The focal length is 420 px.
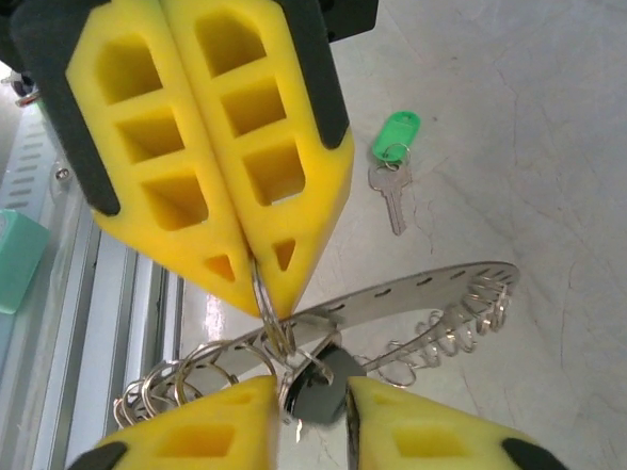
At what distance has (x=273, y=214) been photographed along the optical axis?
3.14 inches

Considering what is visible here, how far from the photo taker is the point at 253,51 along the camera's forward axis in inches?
3.12

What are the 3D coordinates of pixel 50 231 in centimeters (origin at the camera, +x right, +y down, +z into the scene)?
(-18.4, -0.2, 28.7)

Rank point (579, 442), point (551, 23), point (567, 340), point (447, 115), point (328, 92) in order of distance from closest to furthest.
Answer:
1. point (328, 92)
2. point (579, 442)
3. point (567, 340)
4. point (447, 115)
5. point (551, 23)

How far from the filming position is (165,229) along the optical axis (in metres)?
0.079

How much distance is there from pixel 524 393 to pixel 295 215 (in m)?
0.191

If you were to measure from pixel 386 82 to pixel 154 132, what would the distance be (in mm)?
268

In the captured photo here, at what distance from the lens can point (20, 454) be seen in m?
0.225

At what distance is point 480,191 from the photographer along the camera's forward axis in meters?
0.265

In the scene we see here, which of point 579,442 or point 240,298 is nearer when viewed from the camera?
point 240,298

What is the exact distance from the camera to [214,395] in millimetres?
80

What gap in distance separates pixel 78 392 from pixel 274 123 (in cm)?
23.5

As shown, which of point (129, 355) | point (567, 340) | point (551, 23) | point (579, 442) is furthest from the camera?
point (551, 23)

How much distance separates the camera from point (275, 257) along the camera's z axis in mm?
81

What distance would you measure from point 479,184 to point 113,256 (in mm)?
243

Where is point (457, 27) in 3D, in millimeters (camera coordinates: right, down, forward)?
(113, -163, 331)

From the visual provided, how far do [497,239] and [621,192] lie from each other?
0.081m

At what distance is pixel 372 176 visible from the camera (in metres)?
0.278

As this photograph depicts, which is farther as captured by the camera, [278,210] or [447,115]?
[447,115]

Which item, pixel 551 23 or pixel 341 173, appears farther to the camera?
pixel 551 23

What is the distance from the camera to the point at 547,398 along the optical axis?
0.209m

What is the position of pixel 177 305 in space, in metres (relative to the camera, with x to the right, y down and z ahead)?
(-0.084, 0.043, 0.256)

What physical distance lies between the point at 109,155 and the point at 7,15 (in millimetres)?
43
